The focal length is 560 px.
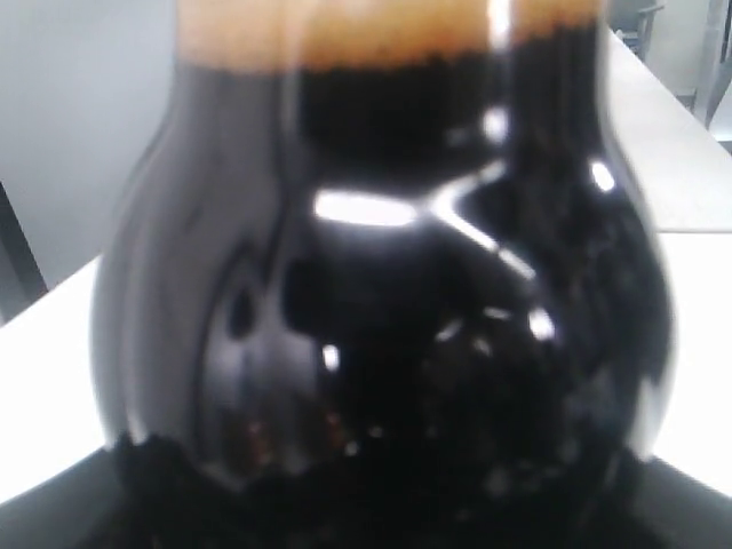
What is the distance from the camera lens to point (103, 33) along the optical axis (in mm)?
1006

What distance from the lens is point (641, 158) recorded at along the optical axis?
0.661 m

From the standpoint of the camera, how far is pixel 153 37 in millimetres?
1131

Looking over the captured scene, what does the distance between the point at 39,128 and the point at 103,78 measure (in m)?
0.172

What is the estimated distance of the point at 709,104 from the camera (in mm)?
1820

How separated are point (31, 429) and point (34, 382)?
0.054m

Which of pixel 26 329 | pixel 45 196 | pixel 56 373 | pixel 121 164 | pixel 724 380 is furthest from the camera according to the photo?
pixel 121 164

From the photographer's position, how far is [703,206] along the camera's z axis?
533mm

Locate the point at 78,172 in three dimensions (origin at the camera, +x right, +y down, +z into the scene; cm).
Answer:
(-49.5, -13.4, 98.5)

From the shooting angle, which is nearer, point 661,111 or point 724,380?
point 724,380

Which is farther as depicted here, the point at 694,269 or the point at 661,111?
the point at 661,111

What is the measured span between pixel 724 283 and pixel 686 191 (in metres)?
0.176

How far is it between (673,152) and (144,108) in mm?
938

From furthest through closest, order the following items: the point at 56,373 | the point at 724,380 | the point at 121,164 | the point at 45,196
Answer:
the point at 121,164 → the point at 45,196 → the point at 56,373 → the point at 724,380

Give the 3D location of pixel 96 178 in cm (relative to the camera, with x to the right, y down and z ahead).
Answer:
(-48.3, -12.7, 102.6)

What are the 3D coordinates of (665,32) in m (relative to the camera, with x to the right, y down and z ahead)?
(1.319, -0.950, 2.492)

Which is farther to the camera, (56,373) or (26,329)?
(26,329)

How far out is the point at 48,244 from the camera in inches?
36.82

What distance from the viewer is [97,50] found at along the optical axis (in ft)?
3.282

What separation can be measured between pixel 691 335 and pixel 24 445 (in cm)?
44.4

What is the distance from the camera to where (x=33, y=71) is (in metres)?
0.881

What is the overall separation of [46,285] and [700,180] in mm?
939

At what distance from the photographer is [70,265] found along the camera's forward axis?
97.8 cm
